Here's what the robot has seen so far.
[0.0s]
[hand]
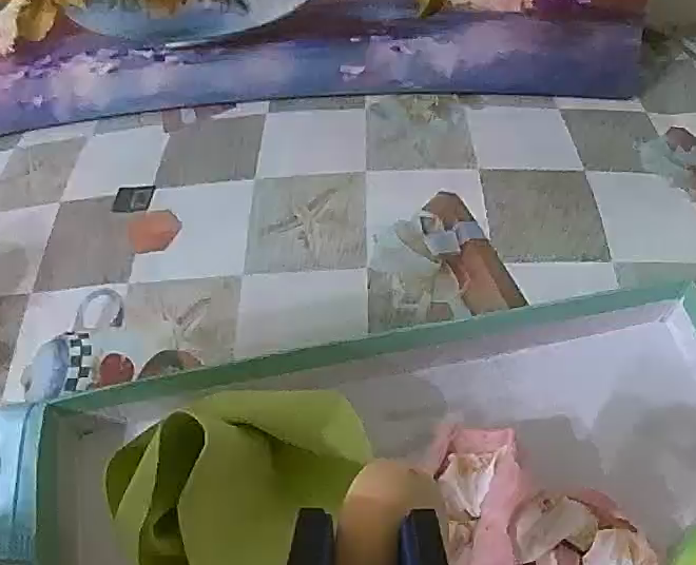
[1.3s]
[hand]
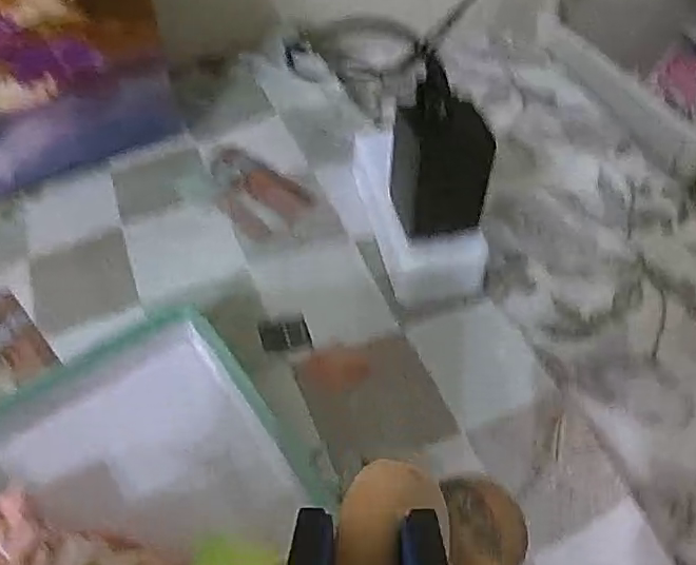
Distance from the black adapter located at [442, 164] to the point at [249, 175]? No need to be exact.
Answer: 16 centimetres
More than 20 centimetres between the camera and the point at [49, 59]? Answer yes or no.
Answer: yes
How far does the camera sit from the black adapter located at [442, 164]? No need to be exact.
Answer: 29 centimetres
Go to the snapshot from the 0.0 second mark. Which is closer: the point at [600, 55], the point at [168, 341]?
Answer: the point at [168, 341]
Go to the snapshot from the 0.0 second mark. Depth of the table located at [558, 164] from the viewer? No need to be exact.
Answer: 36 centimetres
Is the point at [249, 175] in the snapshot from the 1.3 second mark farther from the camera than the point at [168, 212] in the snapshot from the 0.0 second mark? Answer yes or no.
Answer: yes
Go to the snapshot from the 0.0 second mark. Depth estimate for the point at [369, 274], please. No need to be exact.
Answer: 32 centimetres
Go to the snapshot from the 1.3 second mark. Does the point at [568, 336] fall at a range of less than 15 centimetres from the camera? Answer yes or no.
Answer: no
